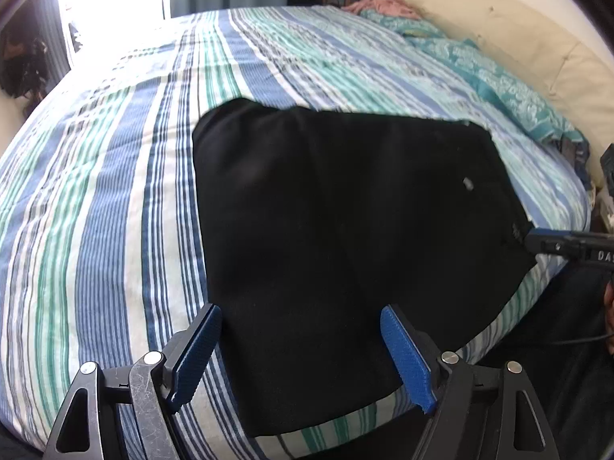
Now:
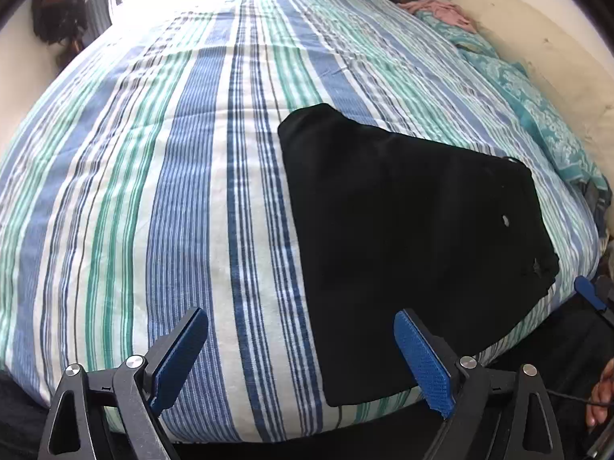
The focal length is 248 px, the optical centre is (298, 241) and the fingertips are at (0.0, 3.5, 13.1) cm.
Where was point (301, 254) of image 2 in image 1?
[206, 263]
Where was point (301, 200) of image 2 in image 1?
[207, 205]
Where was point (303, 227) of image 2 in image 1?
[209, 233]
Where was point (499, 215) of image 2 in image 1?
[458, 180]
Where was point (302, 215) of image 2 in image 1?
[208, 220]
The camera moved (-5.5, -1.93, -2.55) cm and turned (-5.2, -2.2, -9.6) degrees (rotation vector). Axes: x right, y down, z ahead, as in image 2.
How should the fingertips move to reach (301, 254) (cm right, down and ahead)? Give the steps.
Same point in image 1: (206, 263)
Lens distortion: small
Without the rotation = (206, 263) rotated by (5.2, 2.2, 9.6) degrees = (216, 226)
Shift in x = 216 - 301 = -85 px
Pixels from centre = 216 - 298 = -82 px
Depth = (focal length * move right - pixels from centre * move ahead) / shift = (248 * (-5.5) - (-82) * (-2.55)) / (-85) = (-1364 - 209.1) / (-85) = -1573.1 / (-85) = 18.5 cm
Right of the camera = (x - centre x) * depth / focal length = (301 - 298) * 18.5 / 248 = 0.2 cm
Down from the camera = (y - centre y) * depth / focal length = (254 - 241) * 18.5 / 248 = 1.0 cm
Offset = (right, down, depth) - fingertips = (0.2, 1.0, 18.5) - (0.0, 3.5, 13.1) = (0.2, -2.5, 5.4) cm
Between the fingers? no
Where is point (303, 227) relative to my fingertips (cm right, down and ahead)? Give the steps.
Same point in image 1: (209, 233)
Lens distortion: small
Without the rotation = (209, 233) rotated by (5.2, 2.2, 9.6) degrees = (223, 197)
Shift in x = 223 - 303 = -80 px
Pixels from centre = 223 - 298 = -75 px
Depth = (focal length * move right - pixels from centre * move ahead) / shift = (248 * (-5.5) - (-75) * (-2.55)) / (-80) = (-1364 - 191.25) / (-80) = -1555.25 / (-80) = 19.4 cm
Right of the camera = (x - centre x) * depth / focal length = (303 - 298) * 19.4 / 248 = 0.4 cm
Down from the camera = (y - centre y) * depth / focal length = (227 - 241) * 19.4 / 248 = -1.1 cm
Offset = (right, down, depth) - fingertips = (0.4, -1.1, 19.4) - (0.0, 3.5, 13.1) = (0.4, -4.6, 6.3) cm
Between the fingers? no
